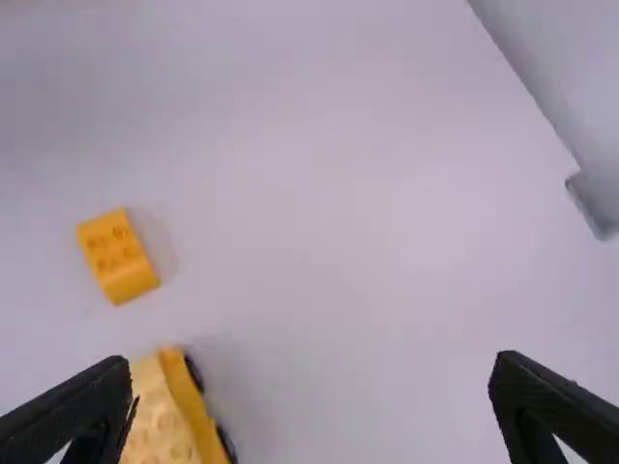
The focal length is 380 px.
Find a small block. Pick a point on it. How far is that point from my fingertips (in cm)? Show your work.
Where the fingertips would meet: at (313, 375), depth ≈ 9.5 cm
Small block: at (119, 255), depth ≈ 24.1 cm
Forward = object depth − fingertip depth = 24.1 − 9.5 = 14.6 cm
Right of the fingertips ≈ -12.3 cm
Down from the fingertips ≈ -2.3 cm
Total distance = √(forward² + right² + down²) = √(14.6² + (-12.3)² + (-2.3)²) = 19.2 cm
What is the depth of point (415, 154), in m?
0.33
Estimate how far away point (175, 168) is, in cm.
28.6
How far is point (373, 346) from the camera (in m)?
0.28
